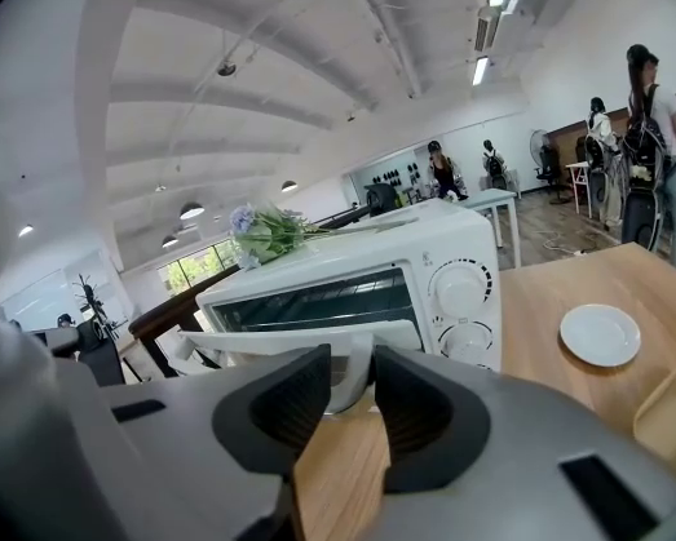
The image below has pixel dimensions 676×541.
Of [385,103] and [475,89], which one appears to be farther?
[385,103]

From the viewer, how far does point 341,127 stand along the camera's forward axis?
205.52 inches

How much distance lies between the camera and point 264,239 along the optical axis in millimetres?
304

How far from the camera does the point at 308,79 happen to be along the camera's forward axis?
8.526 ft

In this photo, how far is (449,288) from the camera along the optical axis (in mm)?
146

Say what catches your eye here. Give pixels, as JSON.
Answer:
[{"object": "white door handle", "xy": [260, 347]}]

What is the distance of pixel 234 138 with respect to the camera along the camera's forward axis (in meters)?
4.103

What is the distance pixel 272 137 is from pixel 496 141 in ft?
20.635

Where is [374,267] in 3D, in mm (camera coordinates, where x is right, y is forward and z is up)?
(32, 169, 2)

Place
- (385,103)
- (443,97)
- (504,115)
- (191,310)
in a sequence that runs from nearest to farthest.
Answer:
(191,310)
(504,115)
(443,97)
(385,103)

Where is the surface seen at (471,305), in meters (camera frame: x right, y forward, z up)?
(0.112, 0.144, -0.031)

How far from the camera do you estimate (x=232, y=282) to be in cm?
28.5

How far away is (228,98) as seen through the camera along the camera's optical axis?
259.7cm

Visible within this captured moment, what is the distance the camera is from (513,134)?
10.420 ft

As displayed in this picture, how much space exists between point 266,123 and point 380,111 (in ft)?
10.669

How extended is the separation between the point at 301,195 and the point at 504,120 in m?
6.653

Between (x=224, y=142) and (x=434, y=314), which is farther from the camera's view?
(x=224, y=142)

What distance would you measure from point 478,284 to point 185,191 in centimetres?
750.6
